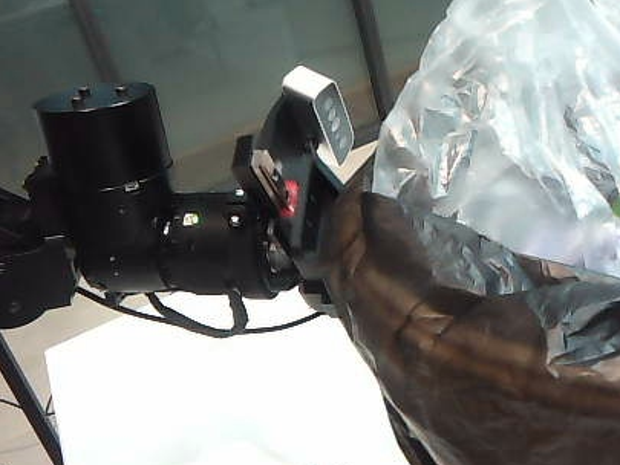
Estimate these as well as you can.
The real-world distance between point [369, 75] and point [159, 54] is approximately 940 millimetres.
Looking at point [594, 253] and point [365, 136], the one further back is point [365, 136].
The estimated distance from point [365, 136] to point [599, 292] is 3000 millimetres.
